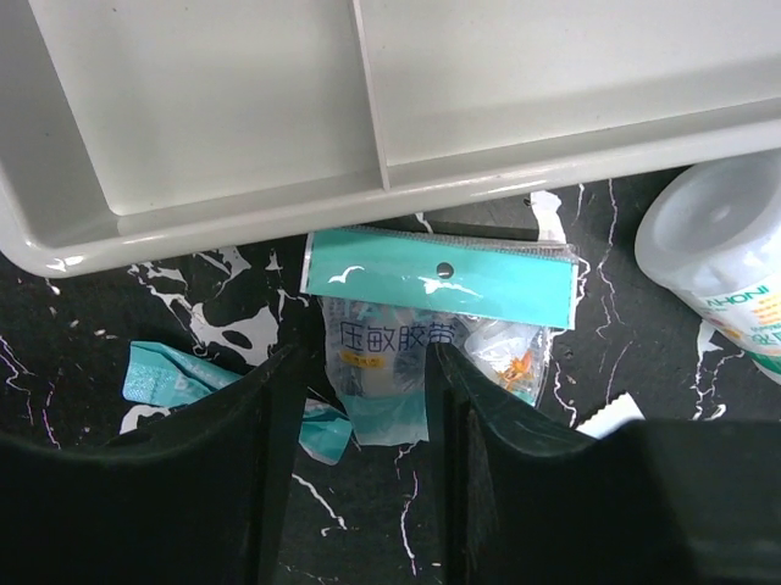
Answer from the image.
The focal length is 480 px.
How far left or right of the fingertips is the white bottle?
Answer: right 88 mm
